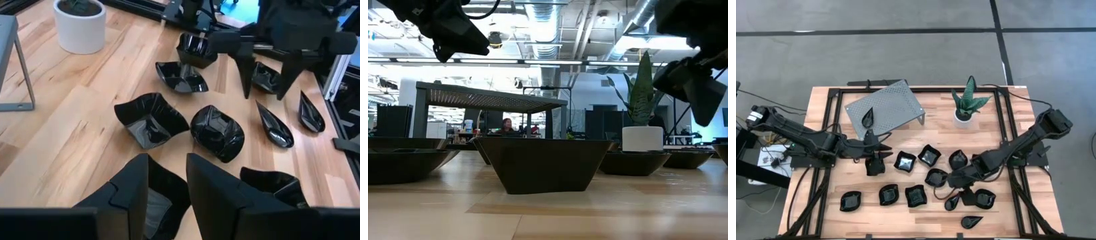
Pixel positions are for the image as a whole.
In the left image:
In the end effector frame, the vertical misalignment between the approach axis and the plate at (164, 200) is 117mm down.
